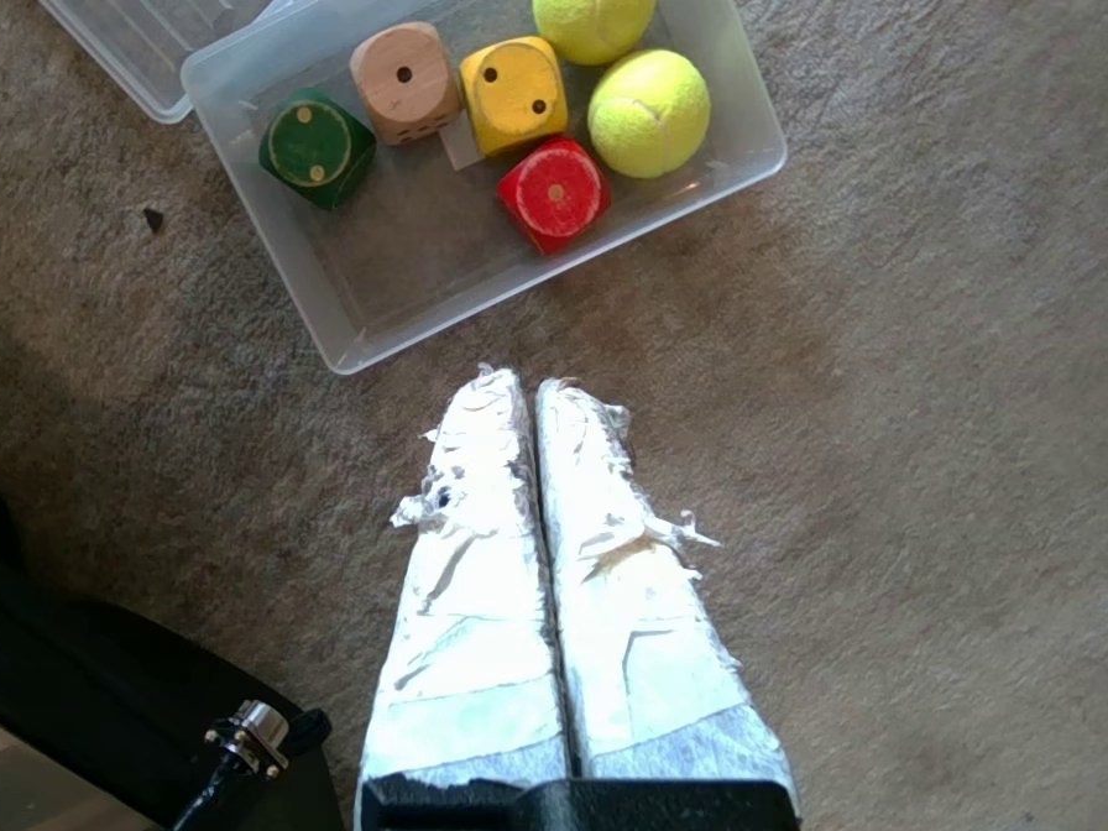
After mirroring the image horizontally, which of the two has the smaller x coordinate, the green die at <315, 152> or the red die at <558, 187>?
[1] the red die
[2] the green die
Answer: [1] the red die
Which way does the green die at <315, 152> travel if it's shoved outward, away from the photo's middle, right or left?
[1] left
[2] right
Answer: [1] left
